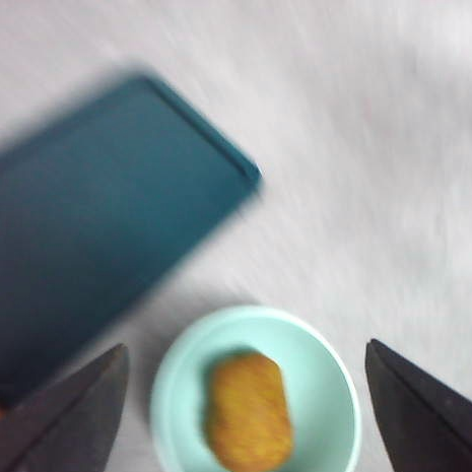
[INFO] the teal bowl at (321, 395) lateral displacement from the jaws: 4.8 cm right
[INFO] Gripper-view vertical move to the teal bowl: down
